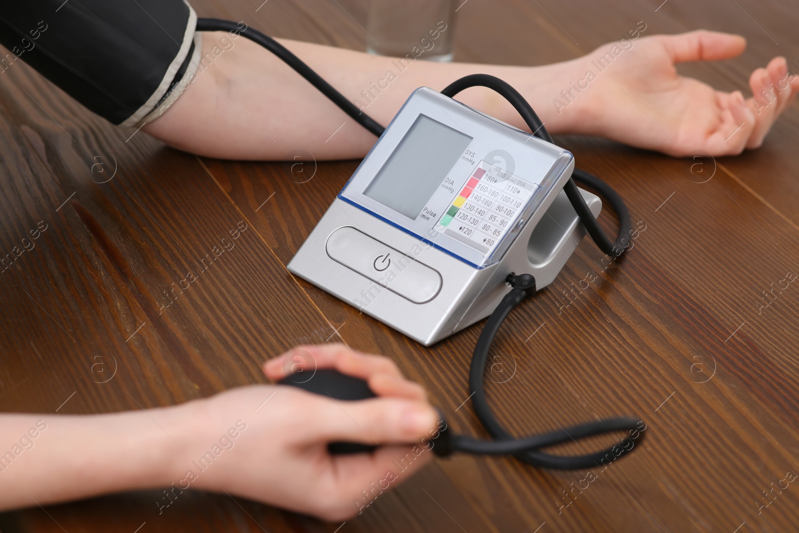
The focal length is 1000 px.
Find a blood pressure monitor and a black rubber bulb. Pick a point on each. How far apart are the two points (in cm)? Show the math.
Blood pressure monitor: at (444, 219), depth ≈ 55.9 cm
Black rubber bulb: at (357, 392), depth ≈ 45.8 cm
Difference in the image plane ≈ 9.6 cm
Depth difference = 55.9 − 45.8 = 10.1 cm
Straight-line distance = √(difference in the image plane² + depth difference²) = √(9.6² + 10.1²) = 13.9 cm
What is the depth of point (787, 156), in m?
0.72
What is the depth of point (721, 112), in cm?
72.8
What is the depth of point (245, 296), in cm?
57.4
